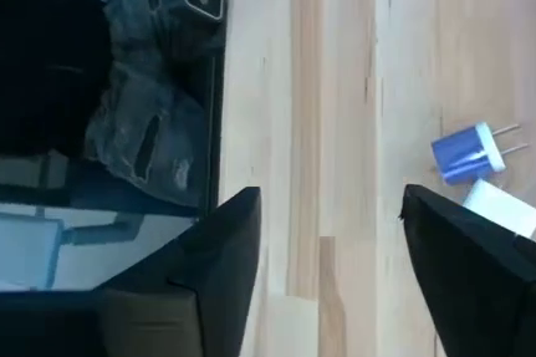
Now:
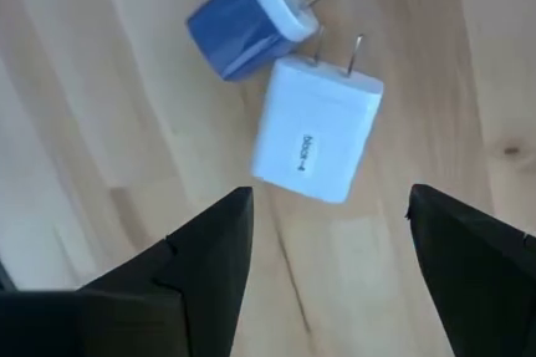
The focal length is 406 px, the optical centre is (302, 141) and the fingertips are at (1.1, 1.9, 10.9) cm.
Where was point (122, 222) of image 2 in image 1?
[320, 264]
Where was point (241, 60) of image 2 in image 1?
[459, 170]
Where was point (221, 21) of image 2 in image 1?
[455, 147]
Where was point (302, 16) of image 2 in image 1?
[502, 158]
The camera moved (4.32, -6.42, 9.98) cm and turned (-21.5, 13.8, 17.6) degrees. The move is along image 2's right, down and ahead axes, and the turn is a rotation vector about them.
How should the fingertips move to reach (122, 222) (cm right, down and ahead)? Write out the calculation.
Same point in image 1: (320, 264)
Lens distortion: small
With the camera's turn undone = (320, 264) rotated by (21.5, -13.8, -17.6) degrees = (235, 114)
Shift in x = 235 − 122 = 113 px
Pixels from centre = 235 − 302 = -67 px
Depth = (focal length × move right − pixels from centre × move ahead) / shift = (406 × 4.32 − (-67) × 9.98) / 113 = (1753.92 − (-668.66)) / 113 = 2422.58 / 113 = 21.4 cm
Right of the camera = (x − centre x) × depth / focal length = (122 − 302) × 21.4 / 406 = -9.5 cm
Down from the camera = (y − centre y) × depth / focal length = (222 − 141) × 21.4 / 406 = 4.3 cm
Offset = (right, down, depth) − fingertips = (-9.5, 4.3, 21.4) − (1.1, 1.9, 10.9) = (-10.6, 2.4, 10.5) cm
Between the fingers? no
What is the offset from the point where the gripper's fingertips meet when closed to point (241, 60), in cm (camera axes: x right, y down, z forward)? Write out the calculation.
Same point in image 1: (459, 170)
Lens distortion: small
With the camera's turn undone = (459, 170) rotated by (21.5, -13.8, -17.6) degrees = (339, -17)
Shift in x = 339 − 241 = 98 px
Pixels from centre = 339 − 302 = 37 px
Depth = (focal length × move right − pixels from centre × move ahead) / shift = (406 × 4.32 − 37 × 9.98) / 98 = (1753.92 − 369.26) / 98 = 1384.66 / 98 = 14.1 cm
Right of the camera = (x − centre x) × depth / focal length = (241 − 302) × 14.1 / 406 = -2.1 cm
Down from the camera = (y − centre y) × depth / focal length = (60 − 141) × 14.1 / 406 = -2.8 cm
Offset = (right, down, depth) − fingertips = (-2.1, -2.8, 14.1) − (1.1, 1.9, 10.9) = (-3.2, -4.7, 3.2) cm
Between the fingers? no
